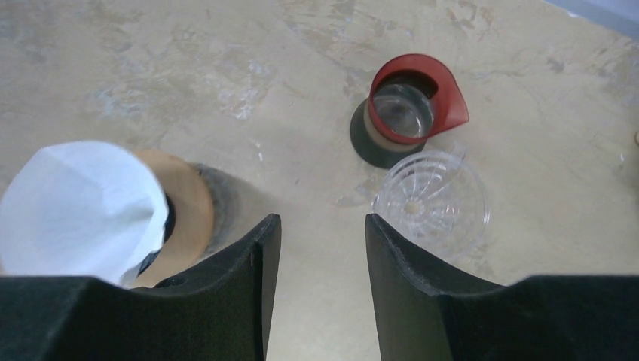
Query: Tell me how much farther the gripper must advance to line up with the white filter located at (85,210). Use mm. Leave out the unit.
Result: 60
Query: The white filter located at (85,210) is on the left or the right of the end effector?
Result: left
